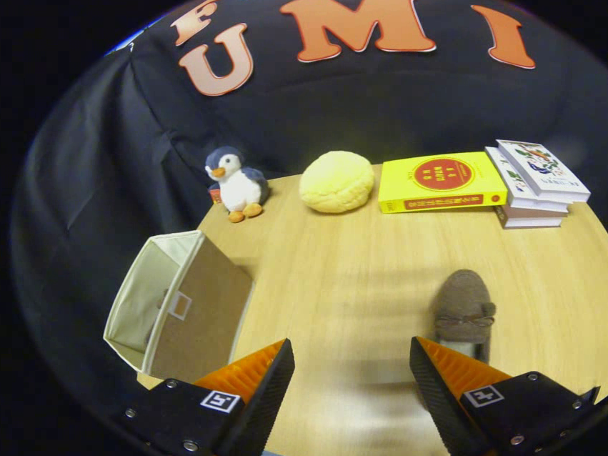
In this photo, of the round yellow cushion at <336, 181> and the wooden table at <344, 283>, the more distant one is the round yellow cushion.
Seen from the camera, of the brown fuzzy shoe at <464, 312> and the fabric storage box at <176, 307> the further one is the fabric storage box.
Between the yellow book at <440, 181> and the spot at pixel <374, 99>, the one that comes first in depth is the yellow book at <440, 181>.
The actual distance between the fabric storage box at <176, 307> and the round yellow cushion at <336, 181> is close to 15.2 in.
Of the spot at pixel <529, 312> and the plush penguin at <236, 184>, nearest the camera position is the spot at pixel <529, 312>.
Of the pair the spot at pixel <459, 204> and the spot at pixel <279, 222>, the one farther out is the spot at pixel <279, 222>.
